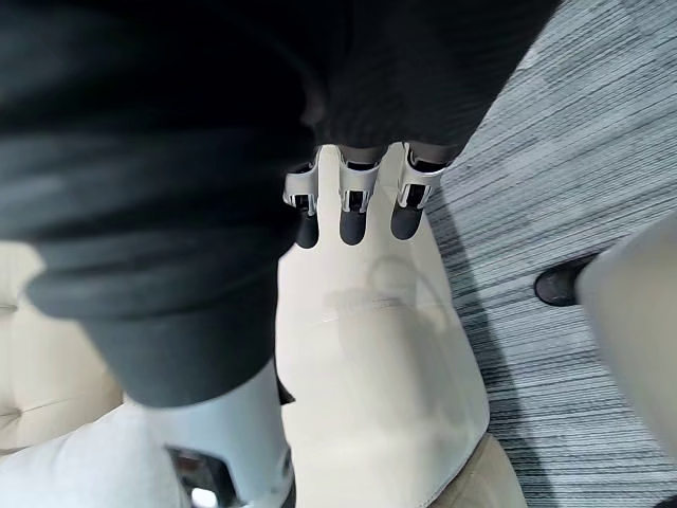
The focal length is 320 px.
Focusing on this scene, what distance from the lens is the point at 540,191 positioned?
0.523 metres

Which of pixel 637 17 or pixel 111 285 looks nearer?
pixel 111 285

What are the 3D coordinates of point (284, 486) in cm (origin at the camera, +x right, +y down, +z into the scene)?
(-1.1, 5.3, 7.7)

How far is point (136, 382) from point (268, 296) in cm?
2.9

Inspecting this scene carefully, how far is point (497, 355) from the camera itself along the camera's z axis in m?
0.563

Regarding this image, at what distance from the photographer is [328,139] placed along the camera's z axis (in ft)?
0.286

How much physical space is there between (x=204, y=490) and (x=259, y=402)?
0.074 ft

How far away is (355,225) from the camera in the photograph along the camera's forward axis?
182mm

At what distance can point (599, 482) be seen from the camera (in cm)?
48.5

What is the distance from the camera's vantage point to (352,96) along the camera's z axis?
7.1 centimetres

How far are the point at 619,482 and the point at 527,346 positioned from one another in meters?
0.226

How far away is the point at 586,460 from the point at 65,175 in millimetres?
702

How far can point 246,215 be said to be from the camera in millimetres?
56

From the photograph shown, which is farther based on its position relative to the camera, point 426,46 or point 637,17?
point 637,17

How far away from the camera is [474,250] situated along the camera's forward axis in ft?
1.916

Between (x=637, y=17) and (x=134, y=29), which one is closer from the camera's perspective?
(x=134, y=29)

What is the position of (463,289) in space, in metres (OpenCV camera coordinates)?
(0.247, 0.041, 0.594)

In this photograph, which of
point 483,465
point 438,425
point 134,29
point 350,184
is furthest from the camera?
point 483,465

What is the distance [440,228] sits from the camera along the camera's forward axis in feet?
2.037

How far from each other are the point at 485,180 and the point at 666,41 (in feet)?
0.954

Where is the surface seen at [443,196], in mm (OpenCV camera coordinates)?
(218, -137, 618)

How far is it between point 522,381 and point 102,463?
63.8 centimetres

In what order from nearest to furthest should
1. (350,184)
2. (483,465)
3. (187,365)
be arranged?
1. (187,365)
2. (350,184)
3. (483,465)
